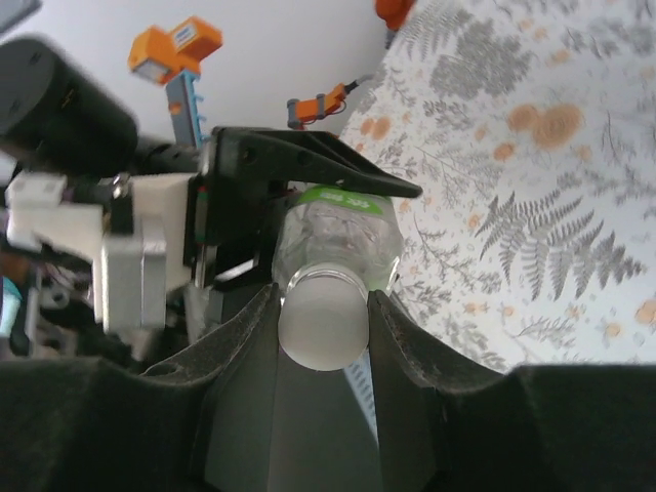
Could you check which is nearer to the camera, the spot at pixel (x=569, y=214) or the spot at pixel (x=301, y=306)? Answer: The spot at pixel (x=301, y=306), it seems.
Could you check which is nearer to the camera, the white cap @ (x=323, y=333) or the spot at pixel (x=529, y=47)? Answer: The white cap @ (x=323, y=333), it seems.
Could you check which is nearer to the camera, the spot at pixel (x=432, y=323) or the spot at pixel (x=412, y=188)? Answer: The spot at pixel (x=412, y=188), it seems.
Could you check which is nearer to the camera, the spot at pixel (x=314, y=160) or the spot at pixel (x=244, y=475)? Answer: The spot at pixel (x=244, y=475), it seems.
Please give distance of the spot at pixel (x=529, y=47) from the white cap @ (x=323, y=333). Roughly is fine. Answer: I get 45 centimetres.
